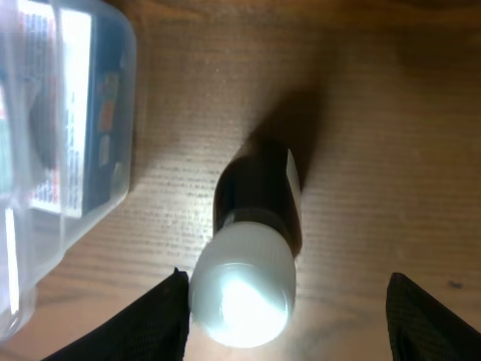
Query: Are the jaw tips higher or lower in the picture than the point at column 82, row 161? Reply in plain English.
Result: The jaw tips are lower in the picture.
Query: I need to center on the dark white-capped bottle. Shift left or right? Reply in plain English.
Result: The answer is left.
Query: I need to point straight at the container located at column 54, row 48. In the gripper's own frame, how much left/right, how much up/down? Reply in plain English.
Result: Shift 104 mm to the left and 64 mm up.
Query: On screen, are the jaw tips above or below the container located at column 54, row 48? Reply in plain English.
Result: In the photo, the jaw tips are below the container located at column 54, row 48.
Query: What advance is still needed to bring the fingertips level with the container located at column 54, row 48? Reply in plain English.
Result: Something like 81 mm.
